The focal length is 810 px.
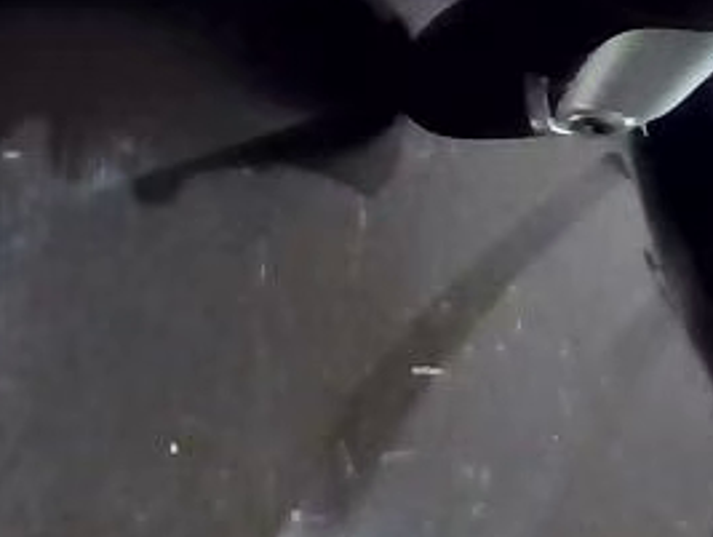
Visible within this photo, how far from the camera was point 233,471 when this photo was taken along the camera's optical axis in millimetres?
99

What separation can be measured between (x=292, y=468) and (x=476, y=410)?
0.130ft

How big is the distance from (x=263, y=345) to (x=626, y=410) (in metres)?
0.09

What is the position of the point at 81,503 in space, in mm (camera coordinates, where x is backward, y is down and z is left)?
(-81, 24, 28)

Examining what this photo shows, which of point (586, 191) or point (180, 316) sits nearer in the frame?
point (180, 316)

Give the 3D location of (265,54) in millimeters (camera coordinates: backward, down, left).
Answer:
(-98, -26, 12)

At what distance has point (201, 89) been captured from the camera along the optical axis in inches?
3.66

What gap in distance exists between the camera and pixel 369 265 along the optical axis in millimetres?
120

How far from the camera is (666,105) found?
10.6 centimetres

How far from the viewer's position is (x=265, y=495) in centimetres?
10.3

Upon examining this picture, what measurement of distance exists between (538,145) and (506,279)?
2.4 centimetres

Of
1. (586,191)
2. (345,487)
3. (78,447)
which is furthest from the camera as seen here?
(586,191)

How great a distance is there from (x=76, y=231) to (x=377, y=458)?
5.8 cm

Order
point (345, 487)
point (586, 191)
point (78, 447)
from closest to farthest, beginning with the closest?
point (78, 447), point (345, 487), point (586, 191)

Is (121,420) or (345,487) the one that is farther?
(345,487)

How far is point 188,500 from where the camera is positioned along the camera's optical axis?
9.3cm

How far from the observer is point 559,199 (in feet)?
0.51

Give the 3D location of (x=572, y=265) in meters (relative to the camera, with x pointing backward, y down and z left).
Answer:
(-0.159, -0.001, -0.038)

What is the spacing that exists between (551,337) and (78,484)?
95mm

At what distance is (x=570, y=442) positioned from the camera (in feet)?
0.51

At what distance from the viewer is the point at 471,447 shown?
5.28 inches
